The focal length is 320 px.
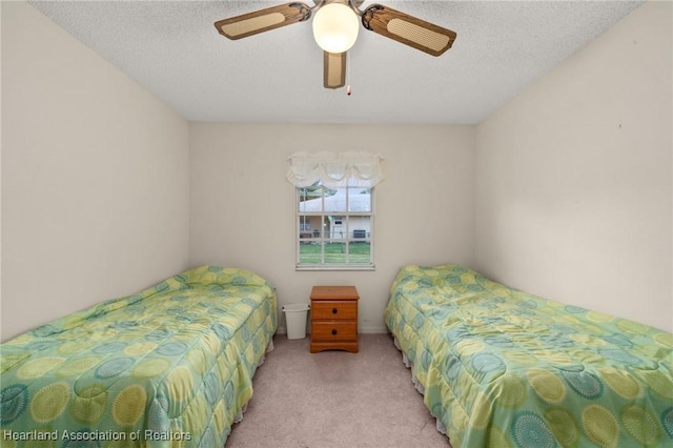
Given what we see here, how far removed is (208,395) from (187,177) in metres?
2.64

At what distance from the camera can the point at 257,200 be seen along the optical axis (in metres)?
3.62

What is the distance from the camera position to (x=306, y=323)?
3570 mm

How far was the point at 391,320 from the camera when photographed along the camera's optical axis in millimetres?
3320

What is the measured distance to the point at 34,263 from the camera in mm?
1727

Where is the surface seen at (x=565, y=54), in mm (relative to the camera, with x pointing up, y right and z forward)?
(1151, 1551, 2139)

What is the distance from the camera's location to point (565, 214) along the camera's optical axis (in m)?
2.29

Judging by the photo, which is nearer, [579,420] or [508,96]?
[579,420]

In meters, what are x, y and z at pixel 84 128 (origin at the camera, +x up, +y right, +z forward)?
(0.62, -1.65, 2.07)

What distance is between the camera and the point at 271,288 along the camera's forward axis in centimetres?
342

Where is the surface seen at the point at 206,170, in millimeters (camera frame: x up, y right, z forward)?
(608, -1487, 3611)

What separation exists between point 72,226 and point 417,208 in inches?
123

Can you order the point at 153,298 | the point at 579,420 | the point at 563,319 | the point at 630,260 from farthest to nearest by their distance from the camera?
the point at 153,298
the point at 563,319
the point at 630,260
the point at 579,420

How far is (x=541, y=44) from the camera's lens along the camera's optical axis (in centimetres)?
202

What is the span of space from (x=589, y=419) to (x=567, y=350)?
384mm

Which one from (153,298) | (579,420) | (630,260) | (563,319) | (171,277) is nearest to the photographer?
(579,420)

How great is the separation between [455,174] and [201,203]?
2973 mm

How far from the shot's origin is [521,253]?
2.82 meters

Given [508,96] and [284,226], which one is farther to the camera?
[284,226]

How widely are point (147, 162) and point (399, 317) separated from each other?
2727 mm

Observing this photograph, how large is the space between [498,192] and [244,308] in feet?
8.76

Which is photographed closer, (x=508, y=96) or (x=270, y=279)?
(x=508, y=96)

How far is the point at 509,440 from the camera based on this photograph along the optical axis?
1.28 m
